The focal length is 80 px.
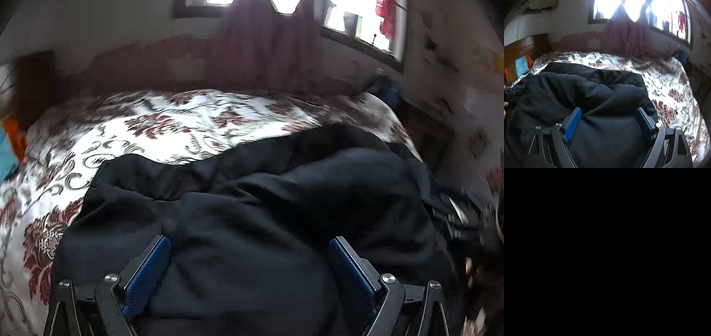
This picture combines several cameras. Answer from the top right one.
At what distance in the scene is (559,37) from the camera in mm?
1014

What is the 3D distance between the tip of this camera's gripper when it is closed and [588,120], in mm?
45

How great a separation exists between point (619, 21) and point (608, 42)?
1.082 ft

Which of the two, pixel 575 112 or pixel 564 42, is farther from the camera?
pixel 564 42

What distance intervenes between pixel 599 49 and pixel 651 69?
750 millimetres

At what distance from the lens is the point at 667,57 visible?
34.15 inches

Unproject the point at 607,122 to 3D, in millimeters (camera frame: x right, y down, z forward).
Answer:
(-1, 64, 133)

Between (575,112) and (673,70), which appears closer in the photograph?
(575,112)

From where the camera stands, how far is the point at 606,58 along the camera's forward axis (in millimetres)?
749

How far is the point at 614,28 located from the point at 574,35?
623 millimetres

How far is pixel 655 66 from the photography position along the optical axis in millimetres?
775

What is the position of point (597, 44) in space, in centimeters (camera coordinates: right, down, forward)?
(-15.0, -60.4, 101.8)

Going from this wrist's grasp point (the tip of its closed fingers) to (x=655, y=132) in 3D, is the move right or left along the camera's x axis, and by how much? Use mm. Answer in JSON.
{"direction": "right", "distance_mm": 48}

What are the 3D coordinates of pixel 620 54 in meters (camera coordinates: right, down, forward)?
(0.158, -0.405, 0.945)

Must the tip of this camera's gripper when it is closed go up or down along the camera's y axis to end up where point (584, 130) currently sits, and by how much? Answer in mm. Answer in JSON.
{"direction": "down", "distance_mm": 37}

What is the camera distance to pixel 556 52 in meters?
0.962

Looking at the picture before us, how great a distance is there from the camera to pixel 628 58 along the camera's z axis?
2.734 ft

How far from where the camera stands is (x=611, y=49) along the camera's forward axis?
0.986m

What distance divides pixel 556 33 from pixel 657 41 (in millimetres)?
1651

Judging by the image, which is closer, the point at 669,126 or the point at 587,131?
the point at 587,131

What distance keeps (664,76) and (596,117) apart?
2.503ft

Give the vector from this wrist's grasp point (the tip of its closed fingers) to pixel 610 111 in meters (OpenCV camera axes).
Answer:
(0.004, 0.010, 0.017)

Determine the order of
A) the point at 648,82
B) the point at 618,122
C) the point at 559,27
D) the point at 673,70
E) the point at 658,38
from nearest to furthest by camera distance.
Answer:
the point at 618,122, the point at 648,82, the point at 673,70, the point at 658,38, the point at 559,27

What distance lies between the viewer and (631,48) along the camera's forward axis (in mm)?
906

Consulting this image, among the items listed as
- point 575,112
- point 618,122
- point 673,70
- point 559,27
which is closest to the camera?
point 575,112

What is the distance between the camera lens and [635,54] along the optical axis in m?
0.932

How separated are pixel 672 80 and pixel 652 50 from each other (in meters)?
0.542
